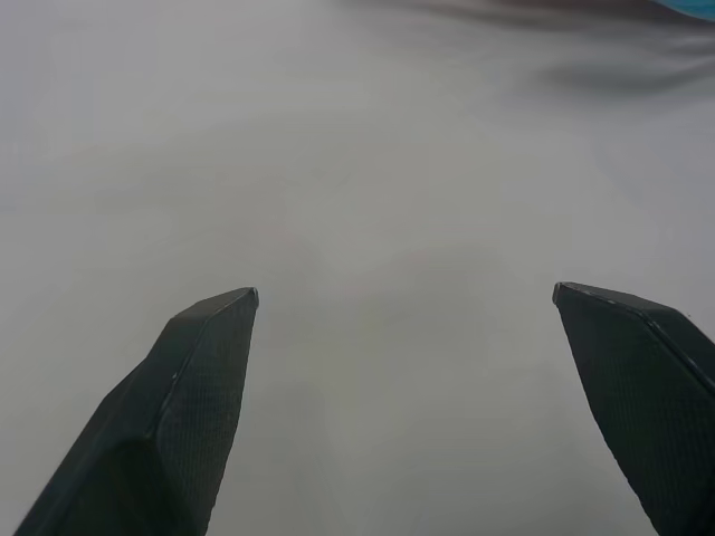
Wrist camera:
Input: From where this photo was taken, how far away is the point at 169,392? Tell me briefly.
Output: Depth: 6.0 cm.
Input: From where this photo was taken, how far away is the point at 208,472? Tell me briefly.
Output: Depth: 6.8 cm.
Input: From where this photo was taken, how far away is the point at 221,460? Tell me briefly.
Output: Depth: 7.5 cm.
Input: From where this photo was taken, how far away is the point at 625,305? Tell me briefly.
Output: Depth: 7.5 cm.
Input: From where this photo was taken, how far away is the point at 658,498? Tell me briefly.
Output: Depth: 6.6 cm.
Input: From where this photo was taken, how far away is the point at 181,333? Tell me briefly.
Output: Depth: 7.0 cm.
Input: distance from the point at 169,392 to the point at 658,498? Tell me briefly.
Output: Roughly 7.4 cm.
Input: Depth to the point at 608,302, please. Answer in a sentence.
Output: The camera is 8.0 cm from the point at 608,302.
